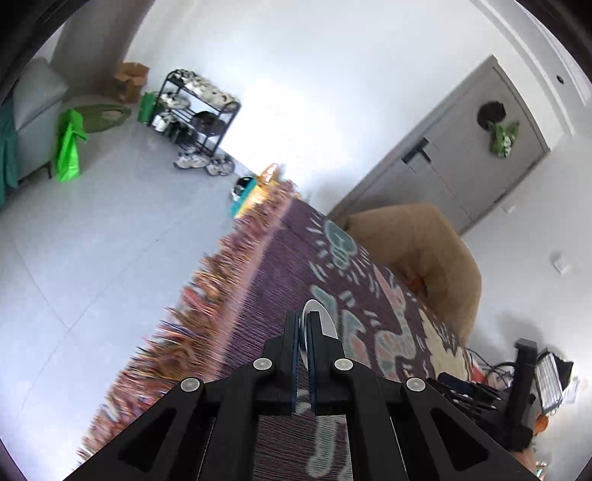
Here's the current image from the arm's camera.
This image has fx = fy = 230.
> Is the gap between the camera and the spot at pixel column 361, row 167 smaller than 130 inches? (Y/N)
Y
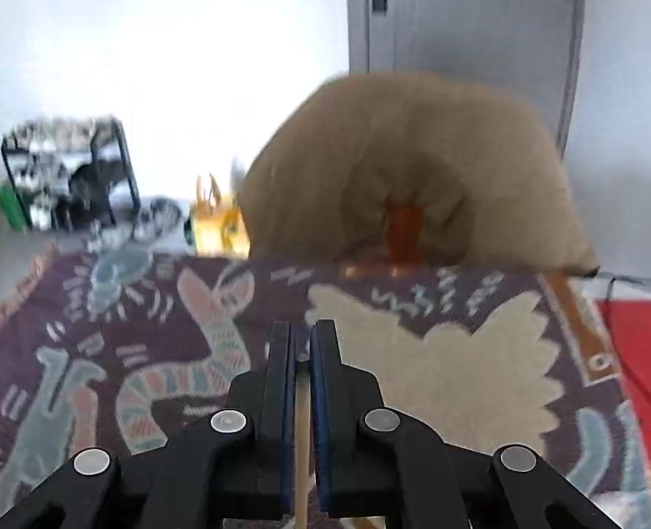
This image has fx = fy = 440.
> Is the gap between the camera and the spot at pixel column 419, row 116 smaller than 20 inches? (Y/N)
N
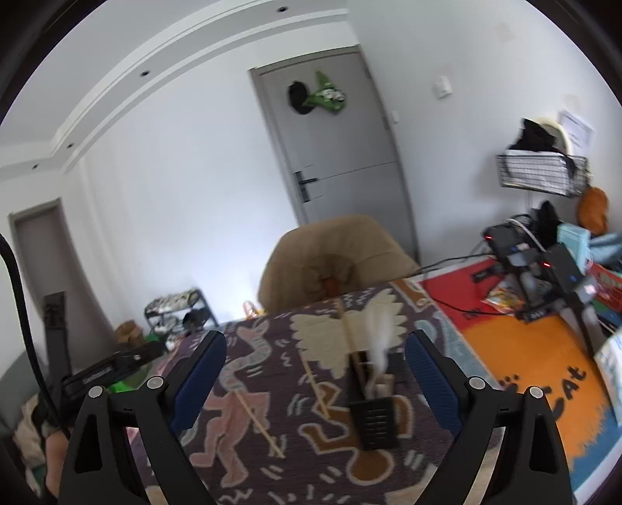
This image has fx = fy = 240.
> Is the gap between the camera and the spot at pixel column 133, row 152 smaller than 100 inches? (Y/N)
Y
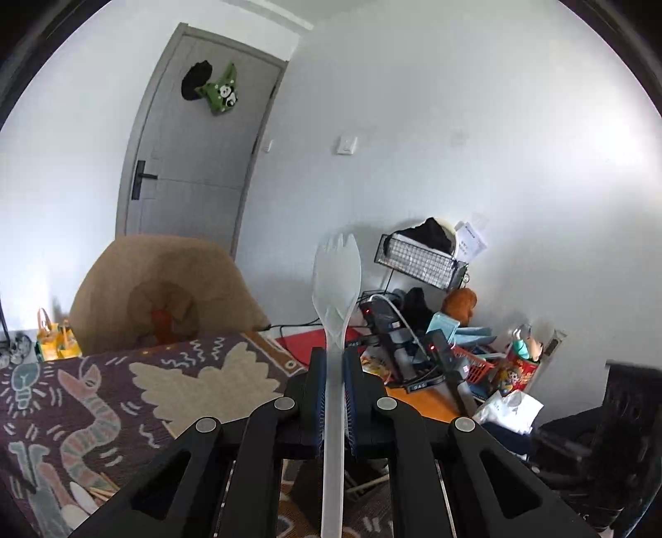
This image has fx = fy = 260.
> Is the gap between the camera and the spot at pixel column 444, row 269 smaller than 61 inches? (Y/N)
Y
